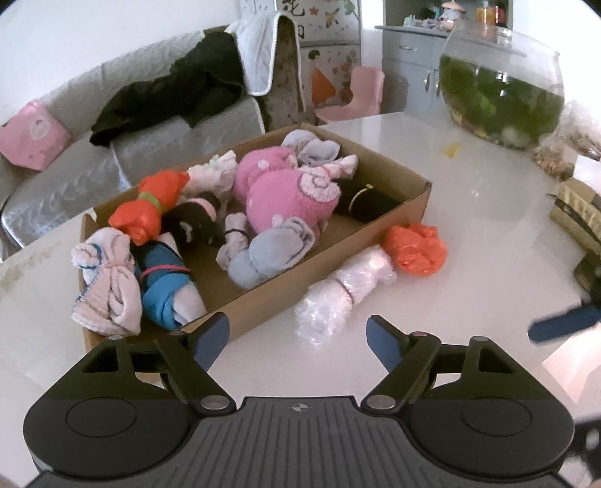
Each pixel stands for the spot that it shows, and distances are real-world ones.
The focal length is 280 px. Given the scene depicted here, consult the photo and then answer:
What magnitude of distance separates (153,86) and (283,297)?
42.36 inches

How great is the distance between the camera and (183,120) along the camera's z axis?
89.2 cm

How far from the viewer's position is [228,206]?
0.978 feet

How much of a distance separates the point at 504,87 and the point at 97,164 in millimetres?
1198

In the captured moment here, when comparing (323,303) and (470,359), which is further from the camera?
(323,303)

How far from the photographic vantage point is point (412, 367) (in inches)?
2.91

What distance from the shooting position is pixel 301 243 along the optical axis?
19.1 centimetres

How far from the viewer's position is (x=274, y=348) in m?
0.197

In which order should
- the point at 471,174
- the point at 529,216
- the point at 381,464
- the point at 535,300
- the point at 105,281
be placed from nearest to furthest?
1. the point at 381,464
2. the point at 105,281
3. the point at 535,300
4. the point at 529,216
5. the point at 471,174

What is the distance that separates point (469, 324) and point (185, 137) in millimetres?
1012

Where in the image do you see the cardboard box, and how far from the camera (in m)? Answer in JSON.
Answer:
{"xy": [379, 233], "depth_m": 0.231}

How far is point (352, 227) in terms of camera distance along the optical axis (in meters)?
0.278

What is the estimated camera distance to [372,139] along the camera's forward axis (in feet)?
1.448

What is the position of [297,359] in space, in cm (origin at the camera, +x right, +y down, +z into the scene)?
(-0.2, 7.3, 19.0)

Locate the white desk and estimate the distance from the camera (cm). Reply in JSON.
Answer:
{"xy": [488, 195], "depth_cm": 31.5}

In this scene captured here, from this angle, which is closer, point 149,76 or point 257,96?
point 257,96

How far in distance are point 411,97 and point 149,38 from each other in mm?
1412

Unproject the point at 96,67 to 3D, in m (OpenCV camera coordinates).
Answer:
(-1.054, -0.973, 0.908)

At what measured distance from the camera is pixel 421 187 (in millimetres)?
257
